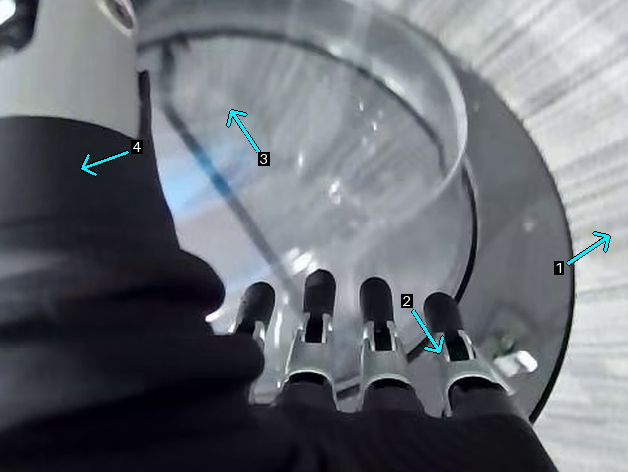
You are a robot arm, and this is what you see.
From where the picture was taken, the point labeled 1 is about 551 millimeters away.
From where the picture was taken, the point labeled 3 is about 350 millimeters away.
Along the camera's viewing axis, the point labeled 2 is 138 millimeters out.
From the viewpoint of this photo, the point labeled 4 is 73 millimeters away.
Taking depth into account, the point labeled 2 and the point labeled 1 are 548 millimeters apart.
